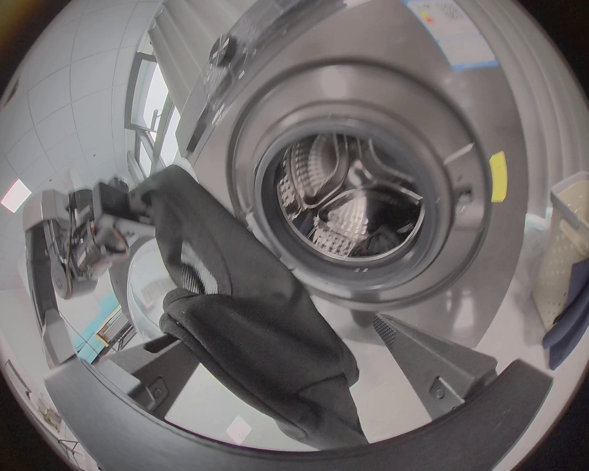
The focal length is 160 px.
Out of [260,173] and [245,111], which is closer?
[245,111]

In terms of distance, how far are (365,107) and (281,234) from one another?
0.965 ft

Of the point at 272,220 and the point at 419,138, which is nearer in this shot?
the point at 419,138

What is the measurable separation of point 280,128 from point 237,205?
21.4cm

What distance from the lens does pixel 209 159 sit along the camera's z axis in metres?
0.308

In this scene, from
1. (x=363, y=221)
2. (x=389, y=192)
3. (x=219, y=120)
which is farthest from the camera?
(x=363, y=221)

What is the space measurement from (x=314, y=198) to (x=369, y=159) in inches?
9.92

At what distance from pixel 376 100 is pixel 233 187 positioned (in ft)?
1.005

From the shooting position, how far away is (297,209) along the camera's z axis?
2.099 feet

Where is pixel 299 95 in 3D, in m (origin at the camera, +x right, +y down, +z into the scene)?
(0.005, -0.181, 0.165)

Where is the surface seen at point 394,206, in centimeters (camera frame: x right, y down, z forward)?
(32.0, -9.2, 46.1)

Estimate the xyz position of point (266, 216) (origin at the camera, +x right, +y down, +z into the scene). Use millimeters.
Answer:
(-60, -39, 336)

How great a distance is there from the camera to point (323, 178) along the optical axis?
523mm

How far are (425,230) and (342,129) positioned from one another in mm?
170

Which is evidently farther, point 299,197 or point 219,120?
point 299,197

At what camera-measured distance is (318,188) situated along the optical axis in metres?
0.559

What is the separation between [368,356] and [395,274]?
0.365 metres

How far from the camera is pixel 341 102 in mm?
151

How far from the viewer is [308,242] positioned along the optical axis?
423 millimetres

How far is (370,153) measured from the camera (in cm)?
39.1

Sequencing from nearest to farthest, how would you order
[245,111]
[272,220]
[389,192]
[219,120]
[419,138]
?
[419,138], [245,111], [219,120], [272,220], [389,192]

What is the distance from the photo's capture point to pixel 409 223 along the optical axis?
46.5cm

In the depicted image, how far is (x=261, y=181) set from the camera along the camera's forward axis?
10.94 inches
